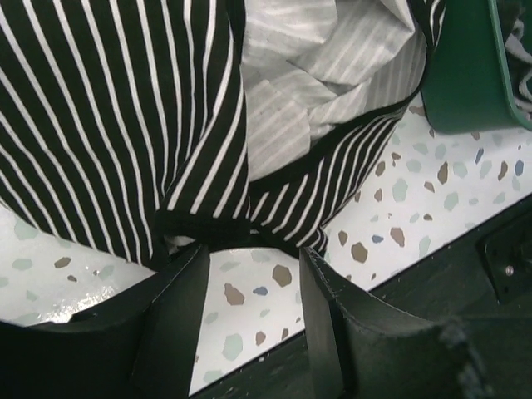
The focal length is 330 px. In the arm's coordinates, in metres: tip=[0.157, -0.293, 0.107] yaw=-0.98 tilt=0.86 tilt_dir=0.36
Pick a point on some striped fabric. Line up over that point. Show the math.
Striped fabric: at (125, 143)
Going straight down, the gripper lands at: (223, 232)
Gap right in the image: about -0.058 m
Gap up in the image: about 0.051 m
Image right, in the arm's axes = (cos(yaw), sin(yaw)) = (cos(-0.98), sin(-0.98)) = (0.557, -0.830)
Image up, in the arm's axes = (-sin(yaw), cos(yaw)) = (0.830, 0.557)
Move = gap right * image right + gap up * image up = -0.058 * (0.557, -0.830) + 0.051 * (0.830, 0.557) = (0.010, 0.077) m
Target = tip + move = (0.157, -0.293) + (0.010, 0.077) = (0.167, -0.216) m
Distance to move = sqrt(0.010^2 + 0.077^2) = 0.078 m
Lined up before the move (within 0.02 m)? 0.078 >= 0.02, so no
